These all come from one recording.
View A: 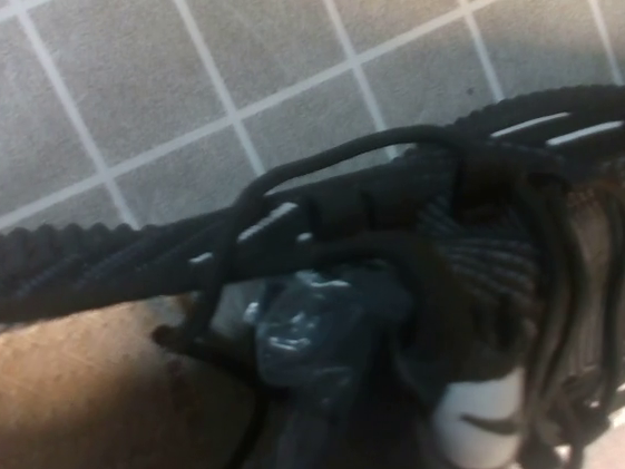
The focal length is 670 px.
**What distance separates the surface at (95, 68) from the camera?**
~0.178 m

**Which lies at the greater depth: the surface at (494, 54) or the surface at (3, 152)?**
The surface at (494, 54)

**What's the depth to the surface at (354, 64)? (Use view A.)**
~0.194 m

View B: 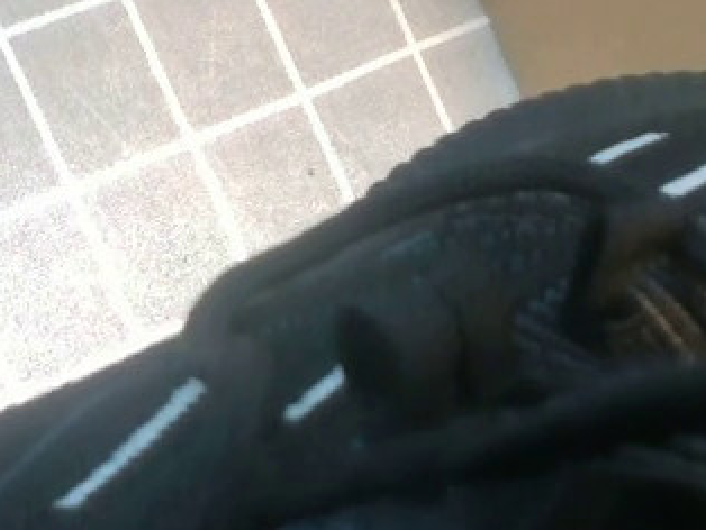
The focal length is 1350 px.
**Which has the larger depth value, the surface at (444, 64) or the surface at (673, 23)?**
The surface at (444, 64)

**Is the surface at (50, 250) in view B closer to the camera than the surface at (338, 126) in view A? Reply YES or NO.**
NO

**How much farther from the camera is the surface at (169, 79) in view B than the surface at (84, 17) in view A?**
0.218 m

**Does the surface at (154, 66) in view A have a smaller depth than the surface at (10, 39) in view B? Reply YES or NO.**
YES

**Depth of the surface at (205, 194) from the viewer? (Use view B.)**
~0.393 m

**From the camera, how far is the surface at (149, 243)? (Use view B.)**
~0.384 m

